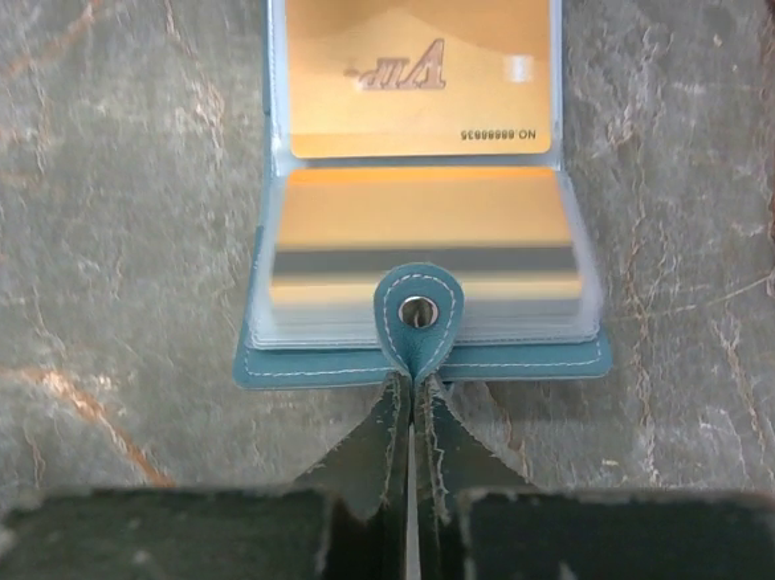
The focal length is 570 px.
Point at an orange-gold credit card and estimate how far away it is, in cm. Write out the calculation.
Position in the image: (420, 73)
Endpoints: (289, 79), (550, 74)
Size in pixels = √((550 - 289)² + (79 - 74)²) = 261 px
True size ≈ 8.5 cm
Distance = focal length × true size / size in pixels = 570 × 8.5 / 261 = 18.6 cm
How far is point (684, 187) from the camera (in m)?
0.204
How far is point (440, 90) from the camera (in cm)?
18.5
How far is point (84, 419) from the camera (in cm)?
19.4
